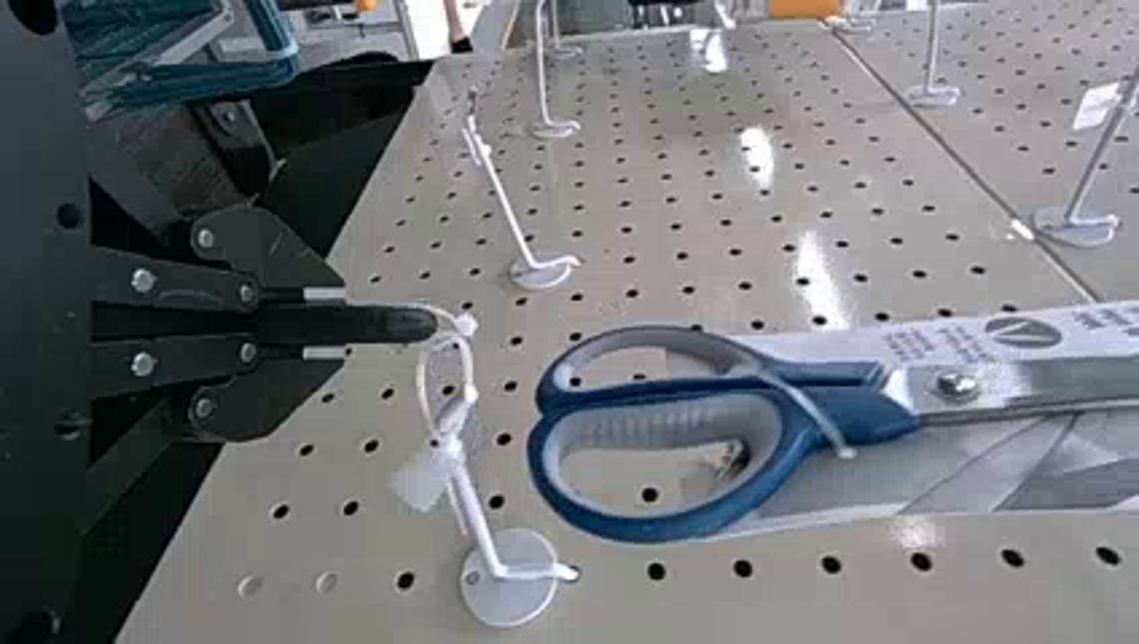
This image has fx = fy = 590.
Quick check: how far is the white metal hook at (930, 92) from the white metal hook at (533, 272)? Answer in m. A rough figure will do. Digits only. 0.34
